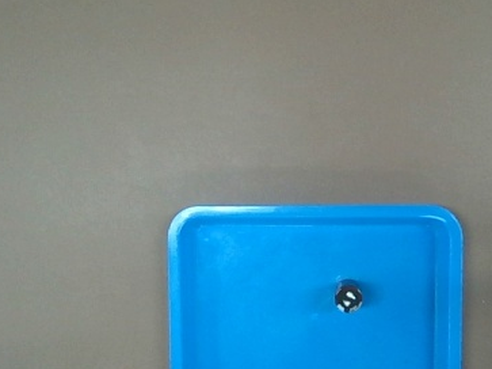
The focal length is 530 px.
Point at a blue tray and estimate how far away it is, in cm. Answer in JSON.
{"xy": [270, 360], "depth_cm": 63.0}
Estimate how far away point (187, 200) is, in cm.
62.9
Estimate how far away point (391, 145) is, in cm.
61.4
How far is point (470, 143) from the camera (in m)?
0.609
